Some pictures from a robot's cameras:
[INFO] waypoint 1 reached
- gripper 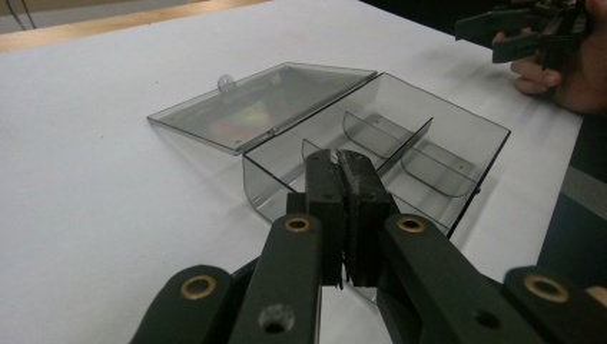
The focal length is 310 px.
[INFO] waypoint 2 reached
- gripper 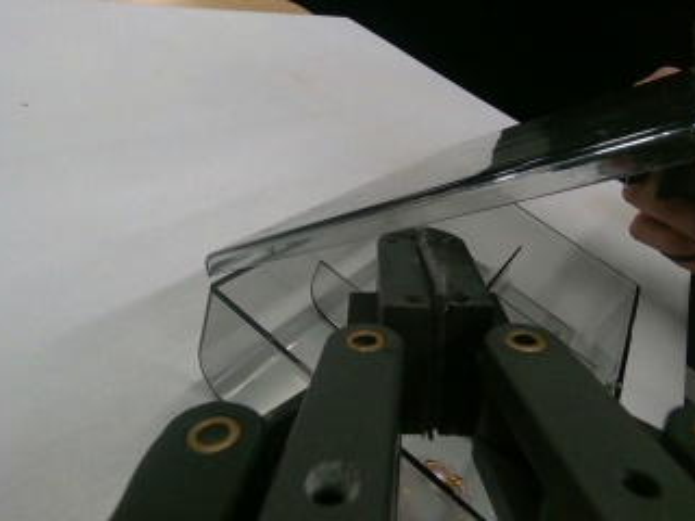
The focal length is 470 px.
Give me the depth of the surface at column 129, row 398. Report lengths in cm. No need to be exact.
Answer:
Around 15cm
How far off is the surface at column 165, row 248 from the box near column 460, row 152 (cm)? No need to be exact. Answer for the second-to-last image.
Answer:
Around 26cm
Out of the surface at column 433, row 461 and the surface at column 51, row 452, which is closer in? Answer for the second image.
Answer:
The surface at column 51, row 452
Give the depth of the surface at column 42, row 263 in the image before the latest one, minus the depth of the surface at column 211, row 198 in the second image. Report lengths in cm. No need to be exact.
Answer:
-7cm
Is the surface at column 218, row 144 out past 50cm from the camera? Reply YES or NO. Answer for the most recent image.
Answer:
NO
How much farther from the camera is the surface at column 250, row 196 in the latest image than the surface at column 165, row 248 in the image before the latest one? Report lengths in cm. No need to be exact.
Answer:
7cm
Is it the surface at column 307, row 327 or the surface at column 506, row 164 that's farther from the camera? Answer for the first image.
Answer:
The surface at column 506, row 164
